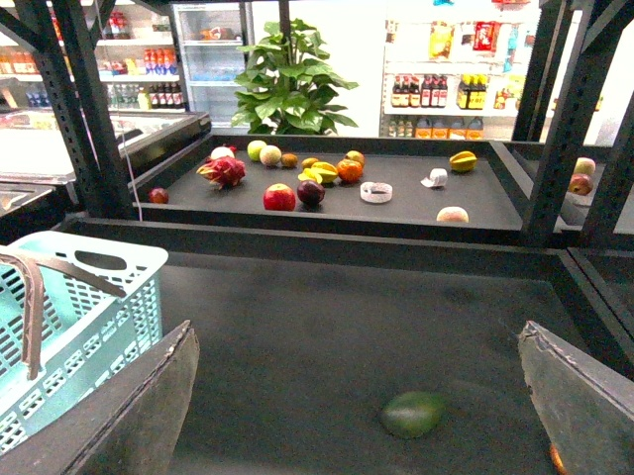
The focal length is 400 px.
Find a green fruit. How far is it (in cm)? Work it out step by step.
Position in the image: (413, 414)
Edges: (384, 428), (444, 398)
Apparent size = √((444 − 384)² + (428 − 398)²) = 67 px
Real size ≈ 9.5 cm
Depth = focal length × real size / apparent size = 400 × 9.5 / 67 = 56.7 cm
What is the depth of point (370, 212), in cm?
112.8
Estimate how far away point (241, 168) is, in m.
1.314
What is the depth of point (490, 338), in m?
0.700
